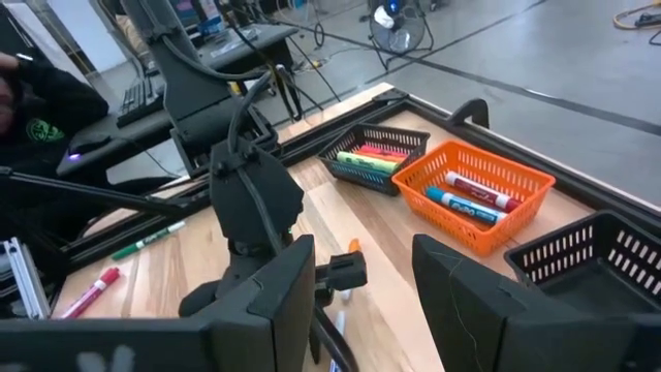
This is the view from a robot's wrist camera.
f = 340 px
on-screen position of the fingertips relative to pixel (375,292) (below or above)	above
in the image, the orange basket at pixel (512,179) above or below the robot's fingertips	above
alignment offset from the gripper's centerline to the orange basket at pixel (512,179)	right 208 millimetres / down 77 millimetres
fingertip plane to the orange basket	284 millimetres
